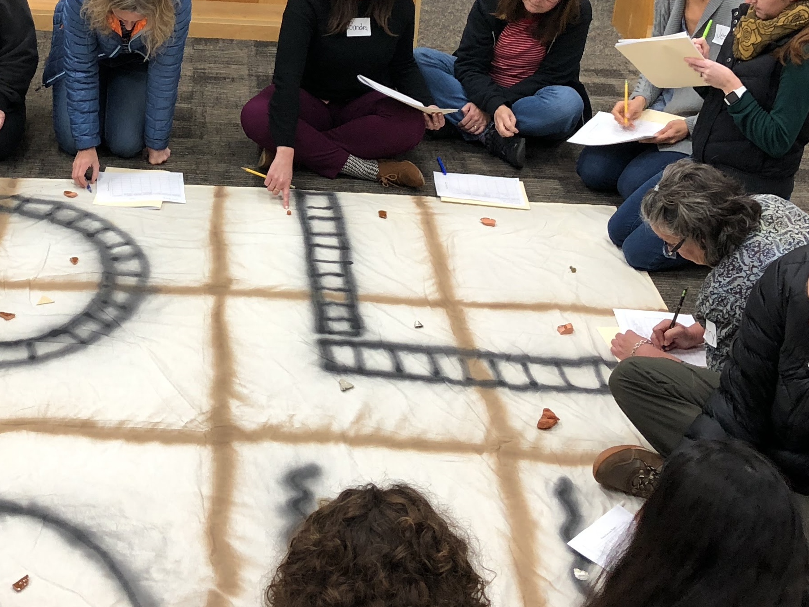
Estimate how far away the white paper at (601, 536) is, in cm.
235.5
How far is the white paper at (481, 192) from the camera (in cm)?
374.8
